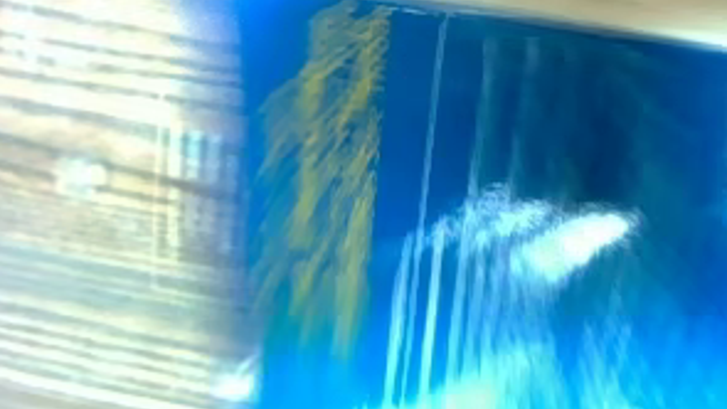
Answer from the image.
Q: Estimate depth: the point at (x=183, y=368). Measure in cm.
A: I'd estimate 19.8 centimeters.
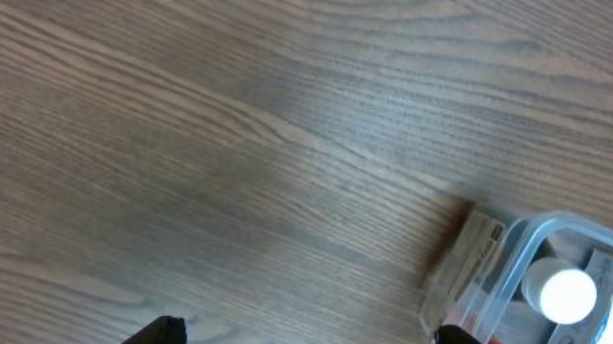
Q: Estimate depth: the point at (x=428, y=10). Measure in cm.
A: I'd estimate 30.8 centimeters.
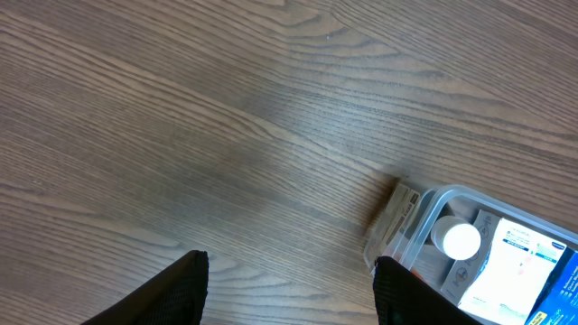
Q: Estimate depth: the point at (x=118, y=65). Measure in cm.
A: I'd estimate 29.4 centimeters.
